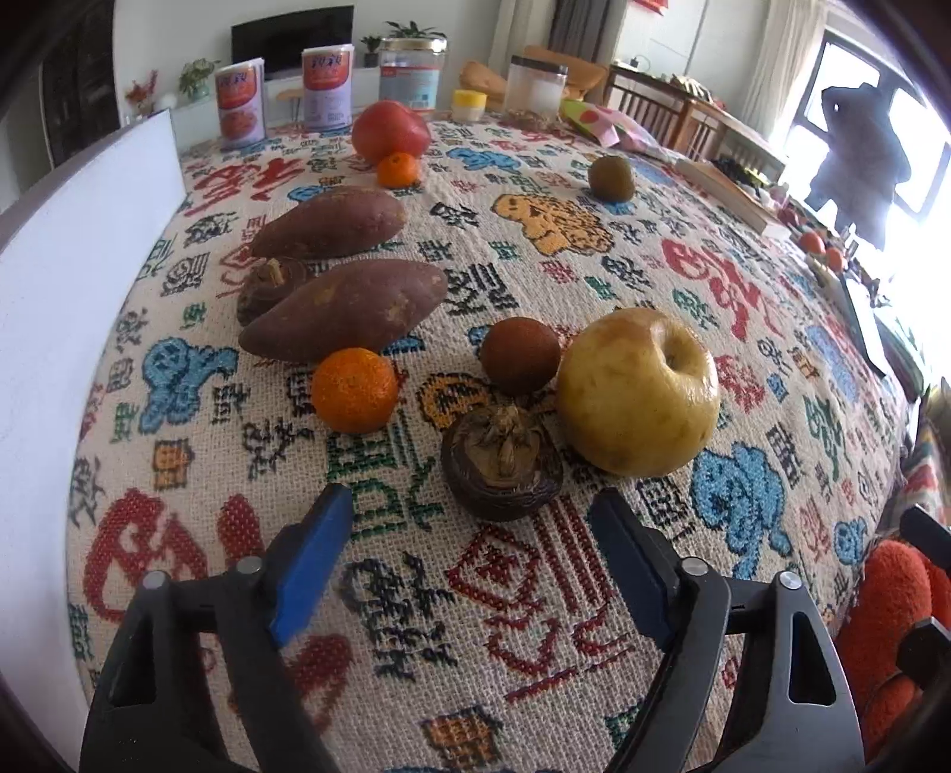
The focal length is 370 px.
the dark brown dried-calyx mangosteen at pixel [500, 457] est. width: 4 cm
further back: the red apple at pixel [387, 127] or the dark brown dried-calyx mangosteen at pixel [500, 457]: the red apple
